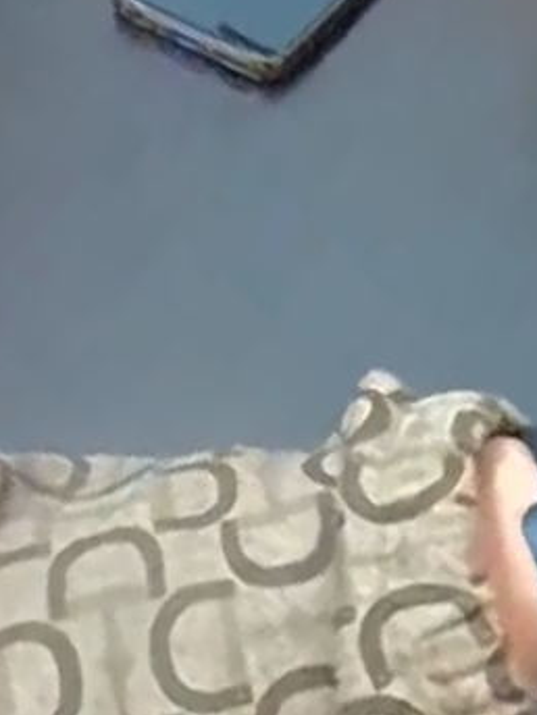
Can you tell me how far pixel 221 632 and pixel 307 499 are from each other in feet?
0.109

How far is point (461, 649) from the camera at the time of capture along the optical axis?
0.844 ft

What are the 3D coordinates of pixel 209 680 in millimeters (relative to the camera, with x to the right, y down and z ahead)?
(-12, 64, 268)

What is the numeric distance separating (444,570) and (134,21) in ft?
0.896

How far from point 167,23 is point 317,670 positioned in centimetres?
26.7

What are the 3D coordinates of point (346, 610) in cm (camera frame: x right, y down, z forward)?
(1.5, 5.0, 26.5)

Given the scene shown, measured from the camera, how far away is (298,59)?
455mm

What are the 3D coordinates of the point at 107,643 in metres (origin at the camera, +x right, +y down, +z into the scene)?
(-0.033, 0.058, 0.272)

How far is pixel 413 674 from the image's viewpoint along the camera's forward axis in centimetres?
26.0

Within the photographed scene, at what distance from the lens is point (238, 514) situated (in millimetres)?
285

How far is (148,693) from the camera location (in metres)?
0.269

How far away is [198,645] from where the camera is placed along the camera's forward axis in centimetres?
26.9

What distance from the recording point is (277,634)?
0.270 meters

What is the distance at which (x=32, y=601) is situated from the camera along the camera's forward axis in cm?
27.7

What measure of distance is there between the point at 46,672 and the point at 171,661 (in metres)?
0.025

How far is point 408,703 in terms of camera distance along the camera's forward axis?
260 millimetres
